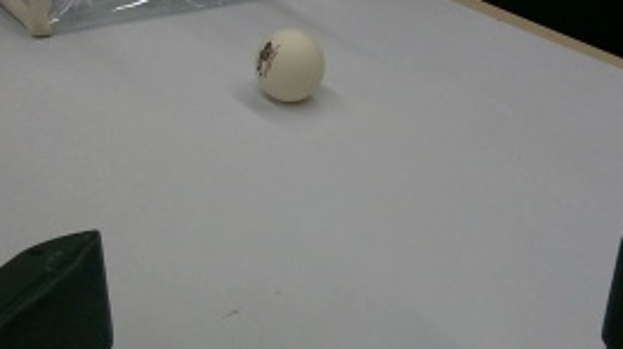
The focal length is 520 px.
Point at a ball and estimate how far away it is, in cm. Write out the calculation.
Position in the image: (293, 67)
Opposite edges: (290, 29), (290, 102)
Apparent size = 102 - 29 = 73 px
Actual size: about 3.9 cm
Depth = focal length * actual size / apparent size = 520 * 3.9 / 73 = 27.8 cm
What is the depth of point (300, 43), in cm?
28.0
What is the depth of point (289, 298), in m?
0.191
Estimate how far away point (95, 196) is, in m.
0.220
